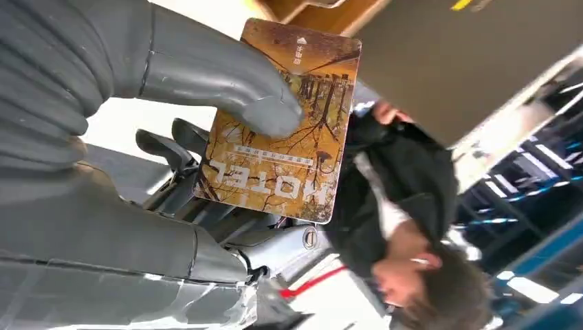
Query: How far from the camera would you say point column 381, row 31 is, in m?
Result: 0.414 m.
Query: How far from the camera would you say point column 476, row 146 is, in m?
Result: 2.567 m.
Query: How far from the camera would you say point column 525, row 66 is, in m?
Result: 0.288 m.
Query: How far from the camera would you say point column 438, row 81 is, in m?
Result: 0.331 m.
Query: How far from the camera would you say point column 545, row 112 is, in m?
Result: 2.389 m.
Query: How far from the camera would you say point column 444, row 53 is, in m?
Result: 0.343 m.
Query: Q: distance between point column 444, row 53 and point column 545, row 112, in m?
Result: 2.796 m.
